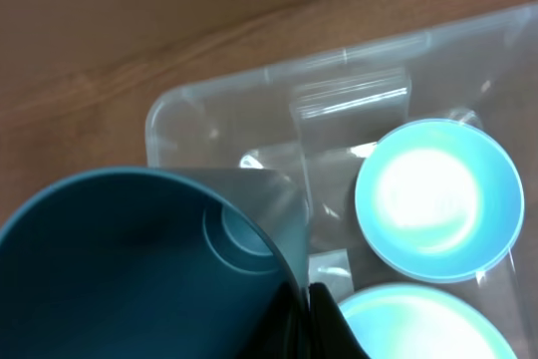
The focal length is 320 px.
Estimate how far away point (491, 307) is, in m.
0.289
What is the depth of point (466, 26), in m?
0.192
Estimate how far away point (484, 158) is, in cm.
25.0
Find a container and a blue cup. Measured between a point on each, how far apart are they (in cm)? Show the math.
Container: at (502, 71), depth ≈ 22.8 cm
Blue cup: at (440, 192), depth ≈ 26.1 cm
Offset in the image plane ≈ 9.3 cm
Depth offset = 26.1 − 22.8 = 3.3 cm
Distance = √(offset in the image plane² + depth offset²) = √(9.3² + 3.3²) = 9.9 cm
